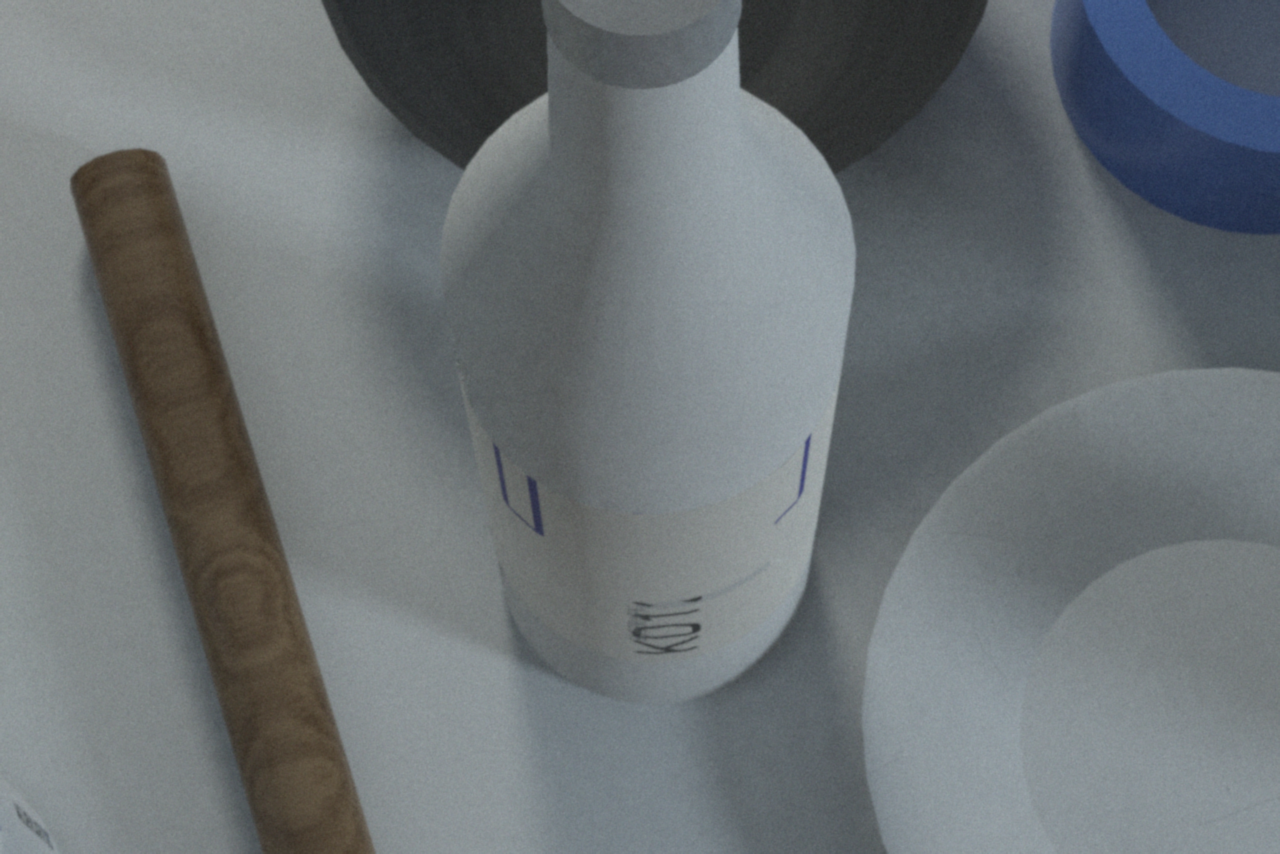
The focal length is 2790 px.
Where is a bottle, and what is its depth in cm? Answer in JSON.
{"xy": [649, 350], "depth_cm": 47.9}
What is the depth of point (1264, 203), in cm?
69.5
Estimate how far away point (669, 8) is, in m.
0.40
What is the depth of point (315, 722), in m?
0.65
